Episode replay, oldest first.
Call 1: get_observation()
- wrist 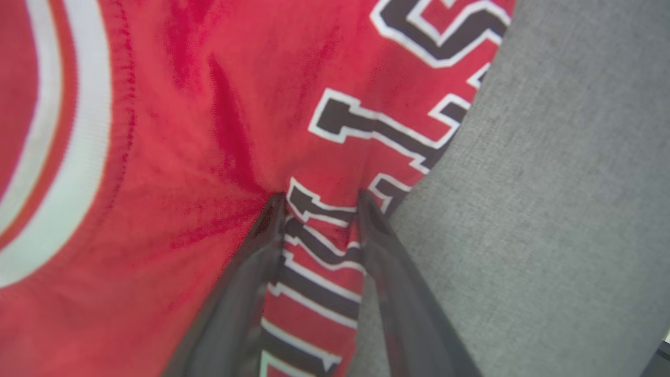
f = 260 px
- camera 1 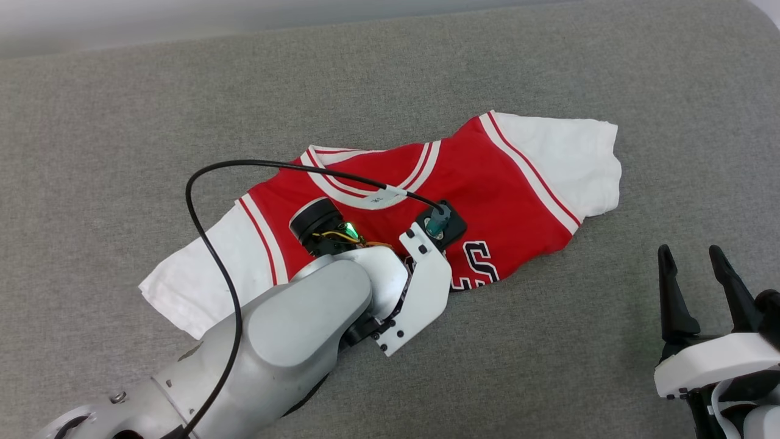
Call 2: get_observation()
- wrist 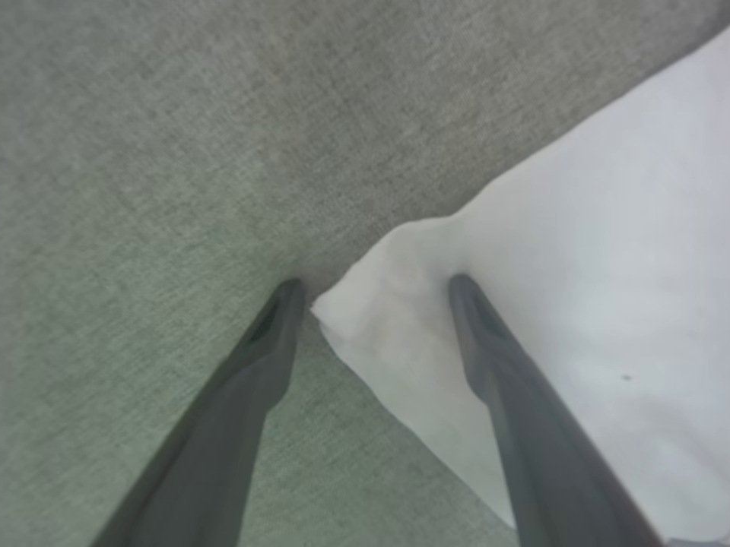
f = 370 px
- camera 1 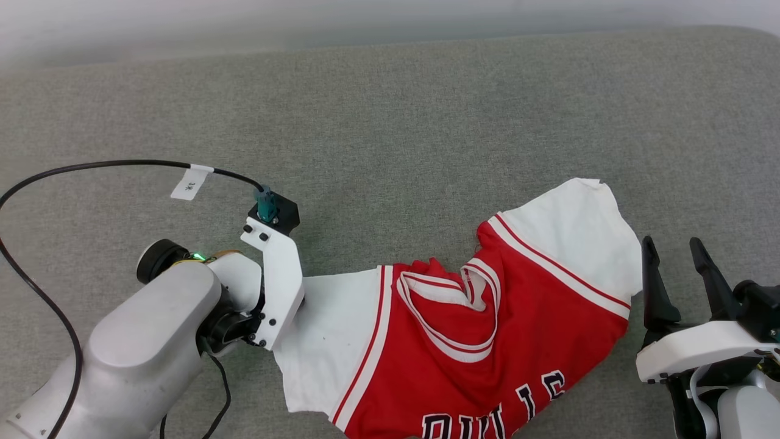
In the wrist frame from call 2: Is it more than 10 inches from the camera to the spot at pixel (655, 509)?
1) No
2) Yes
1)
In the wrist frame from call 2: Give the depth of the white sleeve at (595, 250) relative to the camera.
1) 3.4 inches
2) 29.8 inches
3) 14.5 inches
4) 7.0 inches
1)
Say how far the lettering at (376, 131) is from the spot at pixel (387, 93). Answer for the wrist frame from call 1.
0.5 inches
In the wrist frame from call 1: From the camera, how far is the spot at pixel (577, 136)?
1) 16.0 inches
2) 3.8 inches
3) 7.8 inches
2)
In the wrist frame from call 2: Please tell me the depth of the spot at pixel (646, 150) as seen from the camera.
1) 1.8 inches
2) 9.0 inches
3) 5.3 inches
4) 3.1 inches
4)
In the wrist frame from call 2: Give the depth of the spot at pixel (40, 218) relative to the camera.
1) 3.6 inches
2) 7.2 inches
1)
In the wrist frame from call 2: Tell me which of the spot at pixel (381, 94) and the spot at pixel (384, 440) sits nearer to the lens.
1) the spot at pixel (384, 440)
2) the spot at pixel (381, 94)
2)
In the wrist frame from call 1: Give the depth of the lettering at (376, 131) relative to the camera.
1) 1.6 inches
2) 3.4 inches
2)
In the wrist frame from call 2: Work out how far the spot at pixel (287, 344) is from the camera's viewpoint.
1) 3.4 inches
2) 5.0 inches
1)
